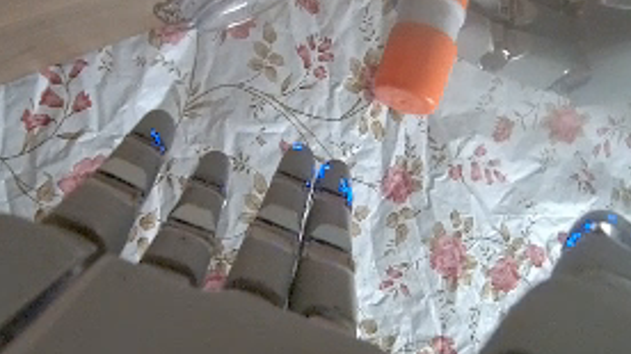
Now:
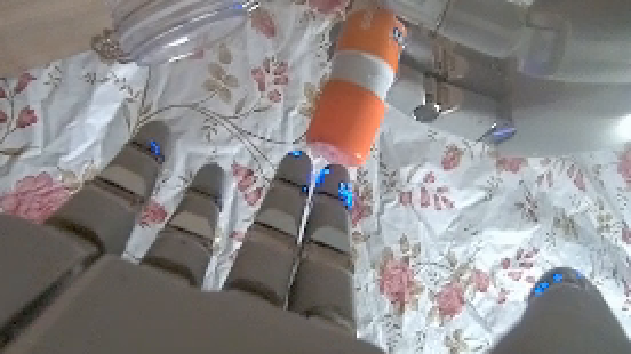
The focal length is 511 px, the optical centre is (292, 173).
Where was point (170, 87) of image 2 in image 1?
[216, 68]
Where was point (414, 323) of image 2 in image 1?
[468, 298]
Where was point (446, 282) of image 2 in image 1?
[500, 256]
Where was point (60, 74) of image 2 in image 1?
[112, 58]
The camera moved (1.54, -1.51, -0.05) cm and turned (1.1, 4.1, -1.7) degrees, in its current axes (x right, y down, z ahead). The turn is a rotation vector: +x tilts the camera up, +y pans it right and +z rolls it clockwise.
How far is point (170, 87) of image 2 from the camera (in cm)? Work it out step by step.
Same point in image 1: (216, 68)
Lens distortion: small, but non-square pixels can throw off triangulation
Depth ≈ 62.8 cm
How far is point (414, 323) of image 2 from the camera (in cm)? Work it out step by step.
Same point in image 1: (468, 298)
Lens distortion: small, but non-square pixels can throw off triangulation
Depth ≈ 72.1 cm
